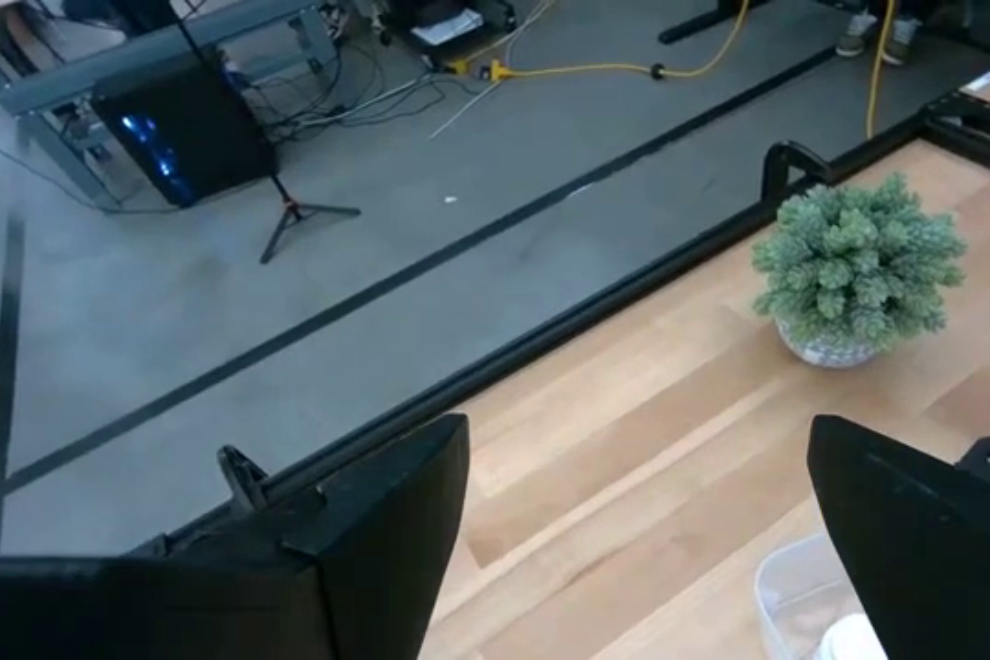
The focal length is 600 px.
I want to know the distance between the gripper fingertips and the green plant. Reply in plain English.

The gap from the gripper tips to the green plant is around 37.3 cm.

